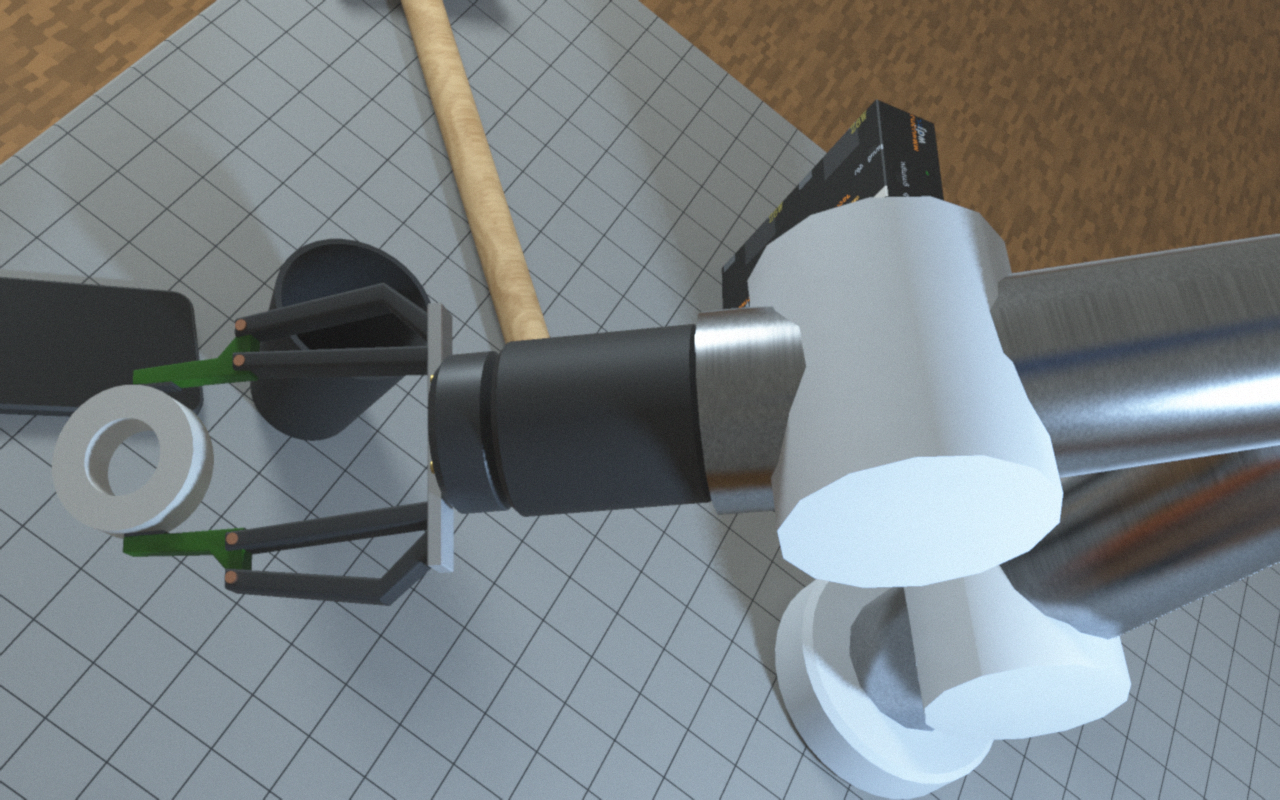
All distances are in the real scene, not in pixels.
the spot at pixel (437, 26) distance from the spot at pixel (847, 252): 468 mm
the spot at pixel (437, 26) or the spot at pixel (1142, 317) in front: the spot at pixel (1142, 317)
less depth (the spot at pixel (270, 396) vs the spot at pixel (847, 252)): the spot at pixel (847, 252)
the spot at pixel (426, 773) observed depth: 721 mm
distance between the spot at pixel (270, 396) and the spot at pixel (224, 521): 65 mm
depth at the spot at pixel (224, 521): 736 mm
